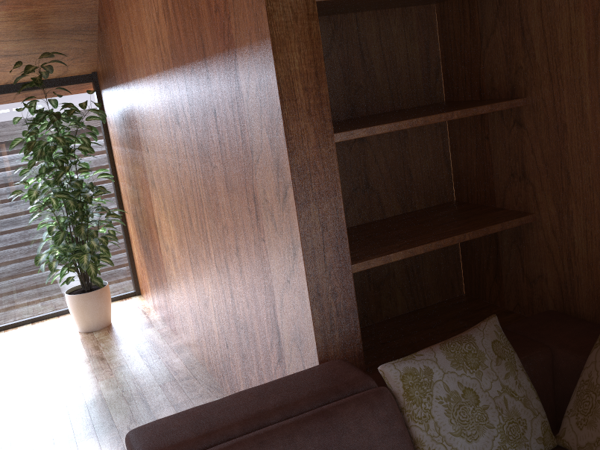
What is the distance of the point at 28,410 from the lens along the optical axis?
310 centimetres

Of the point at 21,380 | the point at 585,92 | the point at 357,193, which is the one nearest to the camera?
the point at 585,92

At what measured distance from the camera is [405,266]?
8.15 ft

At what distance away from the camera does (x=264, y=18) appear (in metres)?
1.70

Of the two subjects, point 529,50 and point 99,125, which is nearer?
point 529,50

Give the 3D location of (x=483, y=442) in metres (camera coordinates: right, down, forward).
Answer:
(0.44, 0.52, 1.59)

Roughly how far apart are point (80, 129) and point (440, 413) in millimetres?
3492

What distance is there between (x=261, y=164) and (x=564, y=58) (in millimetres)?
934

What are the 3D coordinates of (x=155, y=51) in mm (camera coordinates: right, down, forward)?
(-620, -745, 2813)

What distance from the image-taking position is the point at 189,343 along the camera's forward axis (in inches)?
138

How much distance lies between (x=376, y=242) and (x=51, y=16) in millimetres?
2635

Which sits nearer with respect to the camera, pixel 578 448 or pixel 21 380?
pixel 578 448

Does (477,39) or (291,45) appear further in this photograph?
(477,39)

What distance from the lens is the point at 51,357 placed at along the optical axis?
147 inches

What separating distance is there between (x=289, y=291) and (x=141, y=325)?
2310mm

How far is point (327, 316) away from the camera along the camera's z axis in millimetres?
1884

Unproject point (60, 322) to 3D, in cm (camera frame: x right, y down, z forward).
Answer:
(-157, 64, 435)

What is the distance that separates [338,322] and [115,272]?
120 inches

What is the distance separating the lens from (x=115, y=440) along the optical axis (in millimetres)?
2710

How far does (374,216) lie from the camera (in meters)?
2.40

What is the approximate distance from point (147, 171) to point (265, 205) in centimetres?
168

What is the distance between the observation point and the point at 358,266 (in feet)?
6.25

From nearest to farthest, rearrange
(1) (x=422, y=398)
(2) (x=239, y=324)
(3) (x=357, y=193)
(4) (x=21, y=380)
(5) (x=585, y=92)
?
1. (1) (x=422, y=398)
2. (5) (x=585, y=92)
3. (3) (x=357, y=193)
4. (2) (x=239, y=324)
5. (4) (x=21, y=380)
